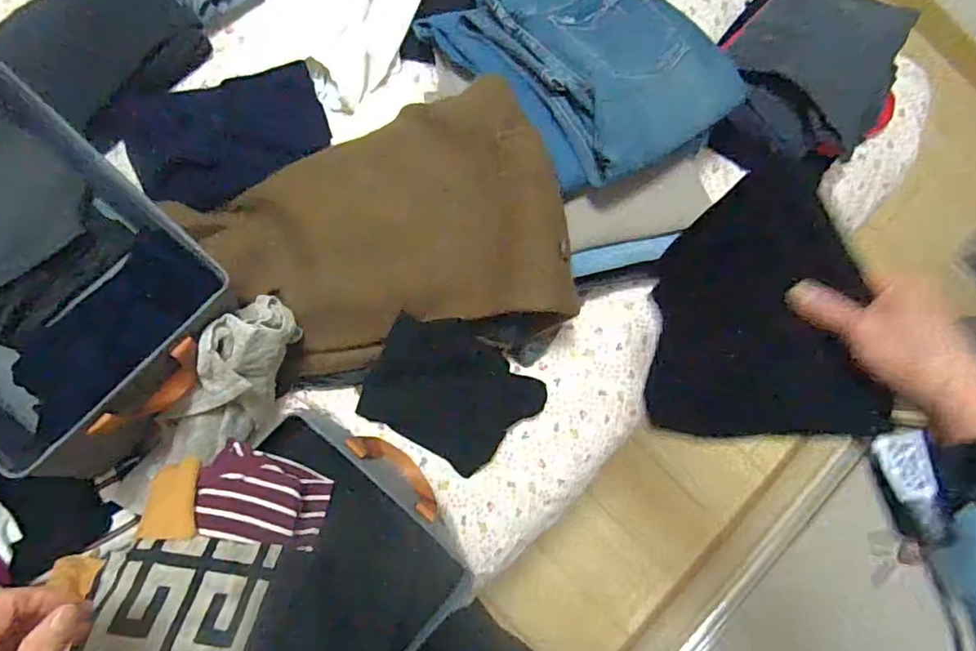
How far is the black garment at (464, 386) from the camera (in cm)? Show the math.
Opposite edges: (393, 327), (539, 413)
Real span ≈ 23.8 cm
Span in the image = √((539 - 393)² + (413 - 327)²) = 169 px
Focal length ≈ 570 px
Depth = focal length × real span / span in the image = 570 × 23.8 / 169 = 80.3 cm
